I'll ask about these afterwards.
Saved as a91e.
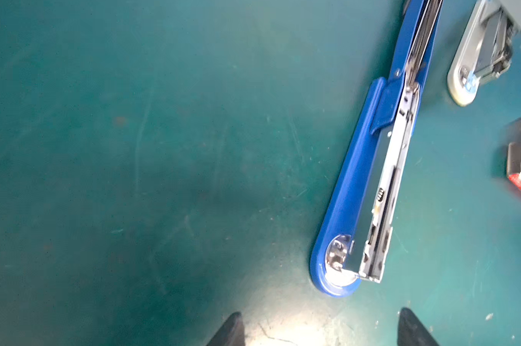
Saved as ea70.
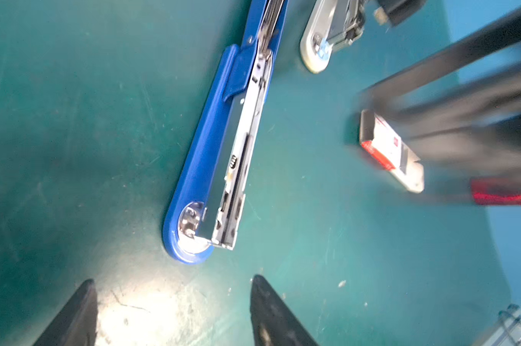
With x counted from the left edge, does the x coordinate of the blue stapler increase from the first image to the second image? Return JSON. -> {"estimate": "no"}
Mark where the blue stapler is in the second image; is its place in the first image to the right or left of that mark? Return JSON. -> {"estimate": "right"}
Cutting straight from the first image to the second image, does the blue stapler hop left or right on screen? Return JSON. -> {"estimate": "left"}
